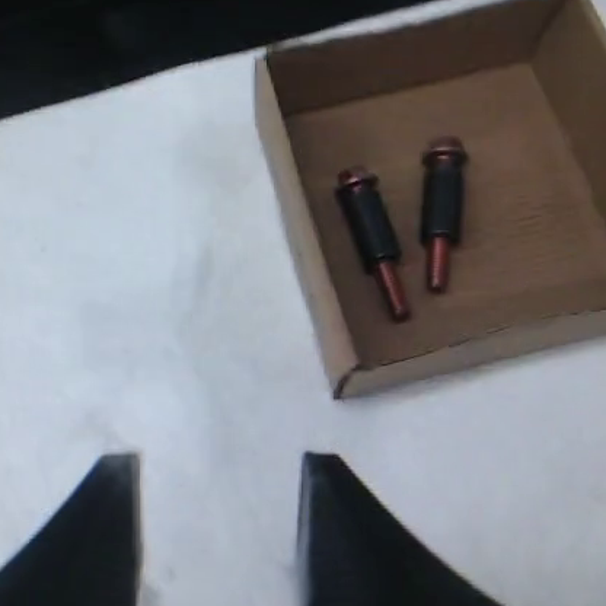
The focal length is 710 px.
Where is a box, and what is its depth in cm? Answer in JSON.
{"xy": [296, 203], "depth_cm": 30.1}
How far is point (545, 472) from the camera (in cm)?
29.6
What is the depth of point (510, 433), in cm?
30.2
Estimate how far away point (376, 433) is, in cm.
30.7
